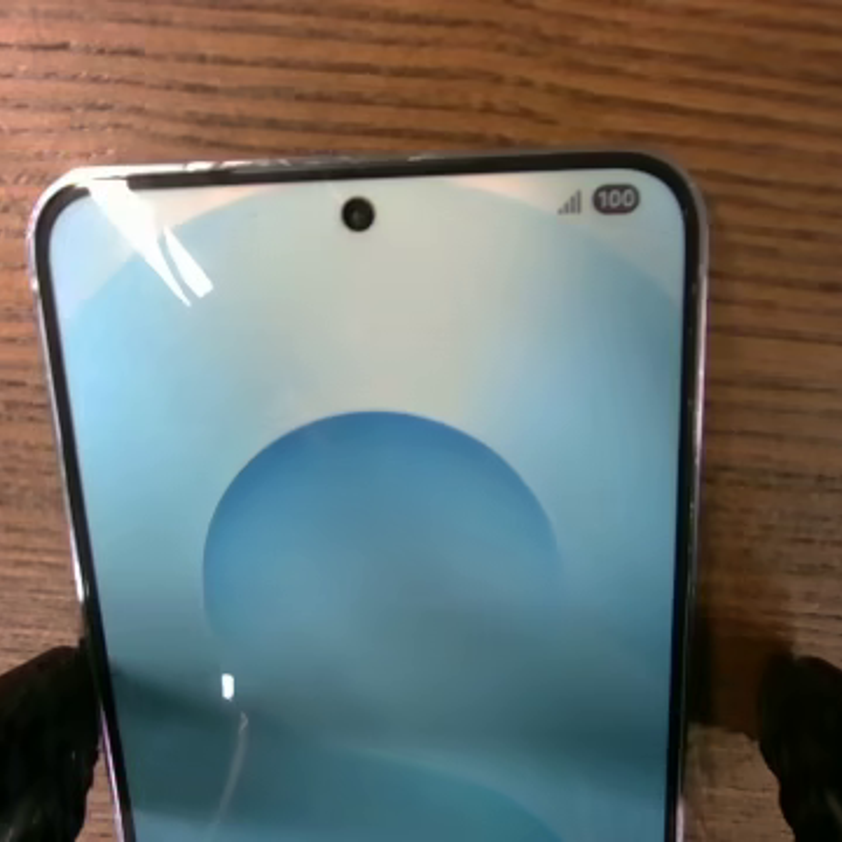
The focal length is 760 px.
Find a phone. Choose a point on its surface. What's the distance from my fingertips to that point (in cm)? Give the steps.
Where the fingertips would meet: at (437, 692), depth ≈ 9.5 cm
Phone: at (375, 347), depth ≈ 8.4 cm
Ahead = object depth − fingertip depth = 8.4 − 9.5 = -1.1 cm
Right of the fingertips ≈ -0.7 cm
Down from the fingertips ≈ -4.2 cm
Distance = √(ahead² + right² + down²) = √((-1.1)² + (-0.7)² + (-4.2)²) = 4.4 cm
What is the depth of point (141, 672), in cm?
9.3
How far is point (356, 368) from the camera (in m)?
0.084
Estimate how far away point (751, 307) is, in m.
0.088
